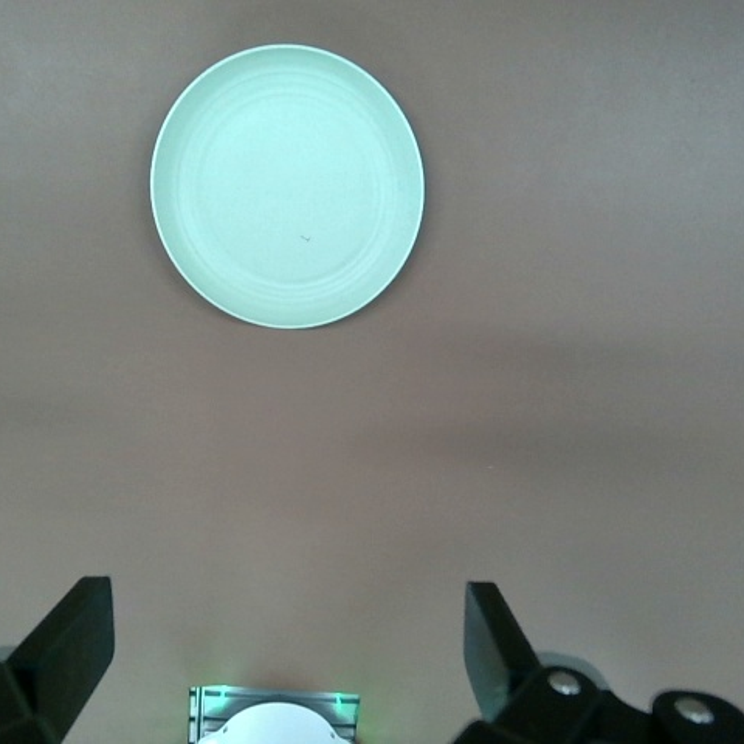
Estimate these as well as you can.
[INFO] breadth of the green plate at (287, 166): 22.6 centimeters
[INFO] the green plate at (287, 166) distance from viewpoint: 50.8 centimeters
